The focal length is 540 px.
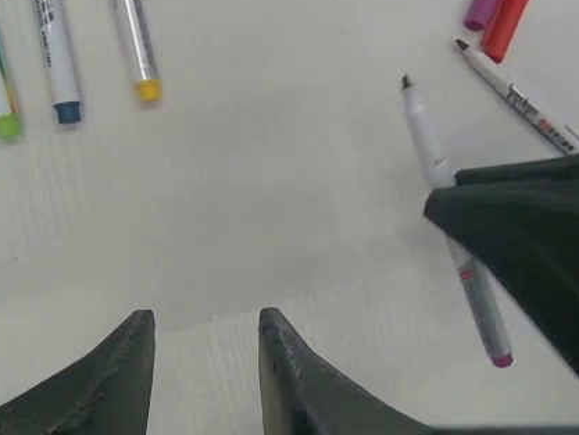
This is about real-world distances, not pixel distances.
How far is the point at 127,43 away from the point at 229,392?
16.0 centimetres

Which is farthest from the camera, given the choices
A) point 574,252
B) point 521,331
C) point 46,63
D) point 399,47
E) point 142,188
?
point 521,331

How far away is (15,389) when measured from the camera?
20.8 centimetres

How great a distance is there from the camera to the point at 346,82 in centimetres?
26.6

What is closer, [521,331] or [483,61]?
[483,61]

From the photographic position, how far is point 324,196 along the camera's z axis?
0.864ft

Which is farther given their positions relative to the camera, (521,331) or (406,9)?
(521,331)

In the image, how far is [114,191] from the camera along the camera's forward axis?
0.726 ft

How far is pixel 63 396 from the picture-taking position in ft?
0.27

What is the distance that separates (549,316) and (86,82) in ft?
0.62

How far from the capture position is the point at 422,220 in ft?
0.95

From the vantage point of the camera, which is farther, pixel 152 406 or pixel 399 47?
pixel 399 47

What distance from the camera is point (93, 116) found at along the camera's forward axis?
0.710ft

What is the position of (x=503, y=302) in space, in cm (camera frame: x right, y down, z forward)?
(12.0, 4.8, 31.6)

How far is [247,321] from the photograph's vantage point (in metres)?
0.25

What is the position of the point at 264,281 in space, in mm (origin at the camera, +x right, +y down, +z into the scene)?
(-12, 30, 252)

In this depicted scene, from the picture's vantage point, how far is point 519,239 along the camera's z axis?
17.8 centimetres

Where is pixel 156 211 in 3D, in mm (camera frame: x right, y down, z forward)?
(-58, -2, 229)

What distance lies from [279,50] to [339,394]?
0.635ft

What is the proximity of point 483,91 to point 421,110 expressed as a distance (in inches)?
4.91

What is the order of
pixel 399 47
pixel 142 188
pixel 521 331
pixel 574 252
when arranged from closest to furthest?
pixel 574 252
pixel 142 188
pixel 399 47
pixel 521 331

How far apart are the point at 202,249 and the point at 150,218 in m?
0.03

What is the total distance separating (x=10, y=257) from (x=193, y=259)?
7.6 centimetres
